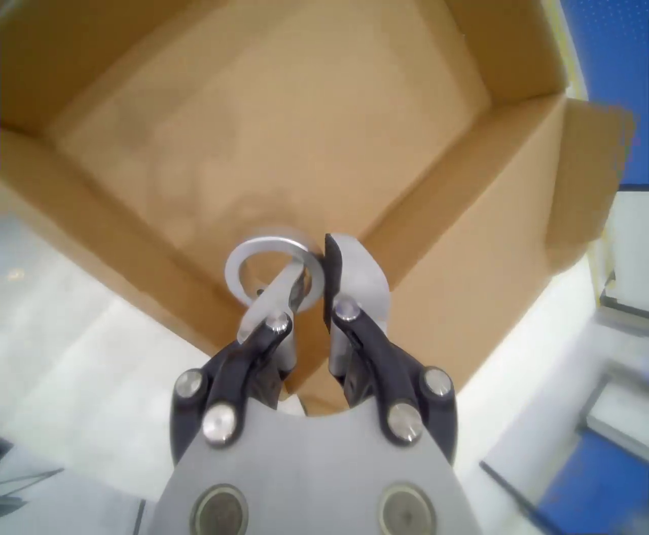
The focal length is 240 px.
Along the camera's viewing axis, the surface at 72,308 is 16 centimetres out.
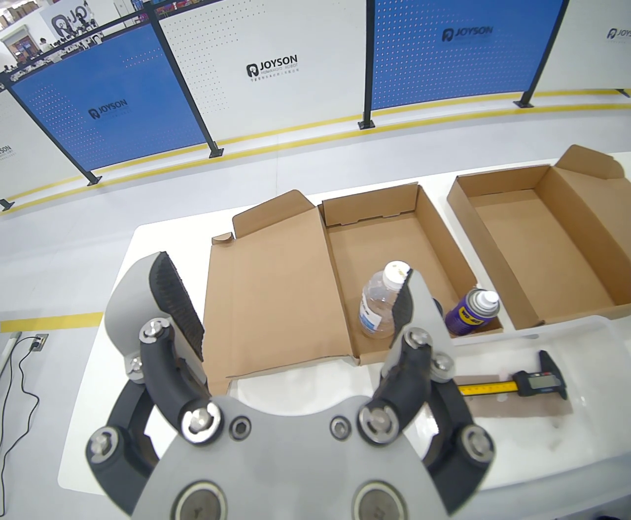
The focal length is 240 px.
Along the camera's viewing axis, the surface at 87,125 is 204 centimetres out.
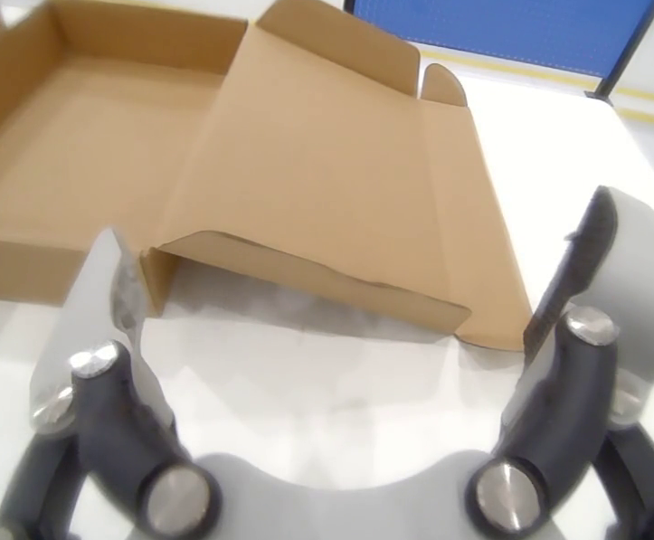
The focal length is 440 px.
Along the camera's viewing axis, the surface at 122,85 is 45 centimetres out.
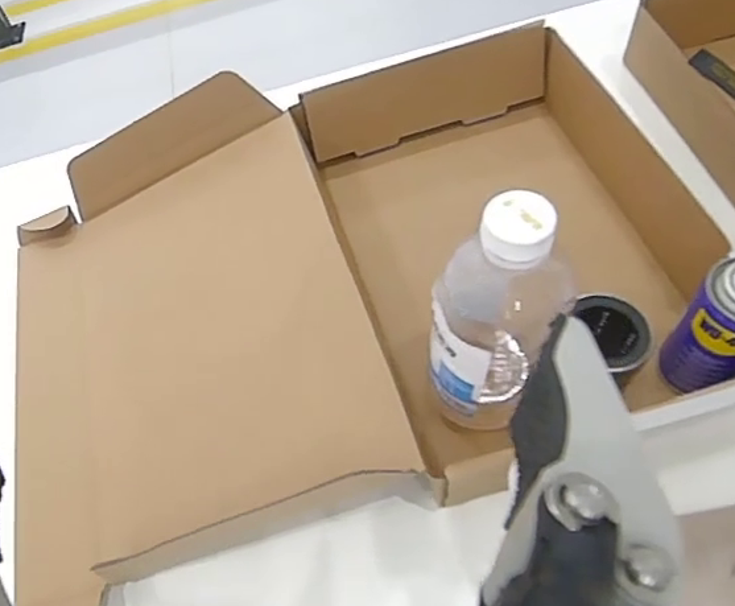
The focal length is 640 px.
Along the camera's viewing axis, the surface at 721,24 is 58 centimetres out.
